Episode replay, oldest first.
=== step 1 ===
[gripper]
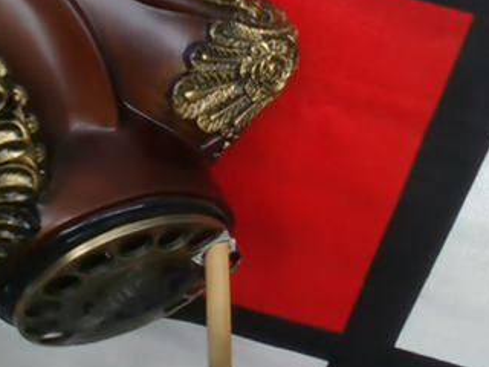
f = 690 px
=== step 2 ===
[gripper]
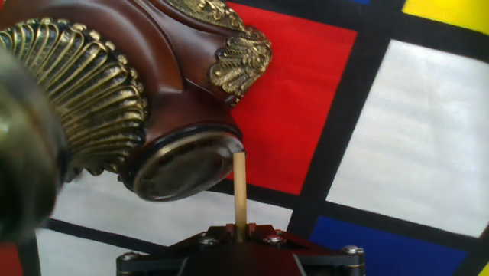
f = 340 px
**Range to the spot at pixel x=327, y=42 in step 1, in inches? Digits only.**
10.9

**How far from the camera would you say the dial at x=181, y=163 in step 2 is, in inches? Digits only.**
9.0

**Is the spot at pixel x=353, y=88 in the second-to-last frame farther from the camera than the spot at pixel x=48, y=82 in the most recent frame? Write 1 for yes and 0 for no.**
1

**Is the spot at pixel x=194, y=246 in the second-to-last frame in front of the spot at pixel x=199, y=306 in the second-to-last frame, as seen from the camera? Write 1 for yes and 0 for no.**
1

